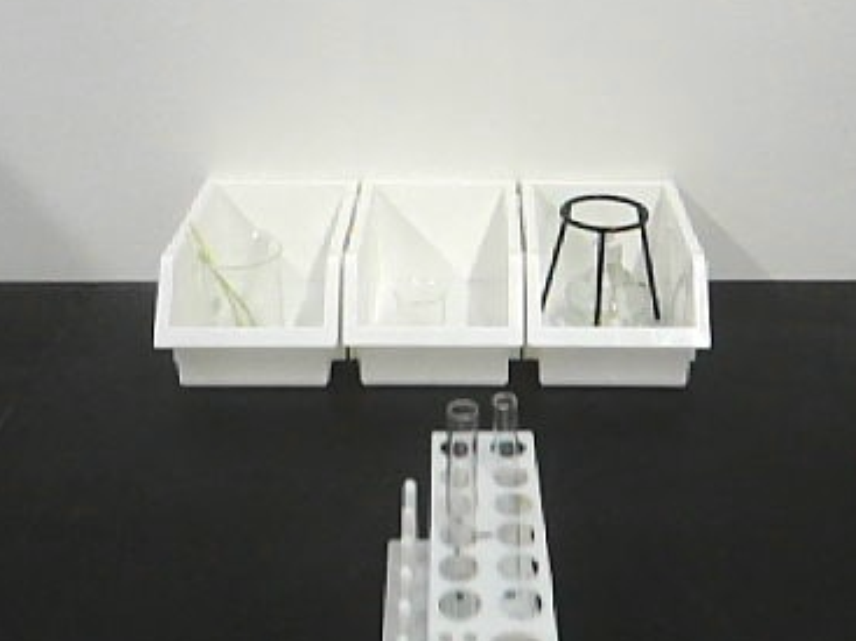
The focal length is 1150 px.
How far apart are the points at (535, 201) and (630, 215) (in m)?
0.098
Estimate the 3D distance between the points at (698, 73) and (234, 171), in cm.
46.8
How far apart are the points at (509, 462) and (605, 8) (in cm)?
51.6
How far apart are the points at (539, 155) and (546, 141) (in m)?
0.016
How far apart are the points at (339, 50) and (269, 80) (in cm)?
7.6
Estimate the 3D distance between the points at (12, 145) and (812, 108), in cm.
79.8
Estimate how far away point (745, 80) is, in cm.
111.5
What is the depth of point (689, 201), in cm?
115.6
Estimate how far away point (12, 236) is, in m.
1.196
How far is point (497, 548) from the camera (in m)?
0.671
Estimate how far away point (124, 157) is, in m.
1.149
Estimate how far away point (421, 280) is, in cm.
117.2
